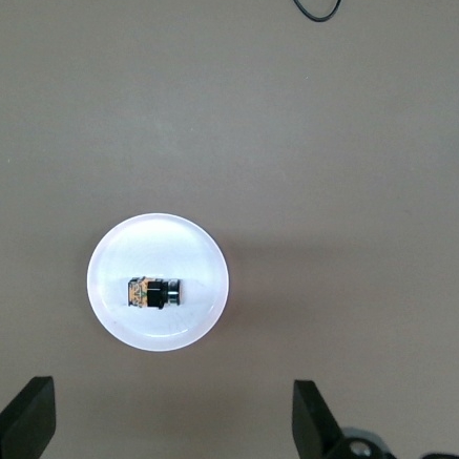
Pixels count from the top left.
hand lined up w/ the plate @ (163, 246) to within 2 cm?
no

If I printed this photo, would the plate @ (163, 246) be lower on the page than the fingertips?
no

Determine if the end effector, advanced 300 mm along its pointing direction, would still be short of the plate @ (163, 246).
yes

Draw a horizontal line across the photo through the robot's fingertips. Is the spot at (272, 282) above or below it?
above

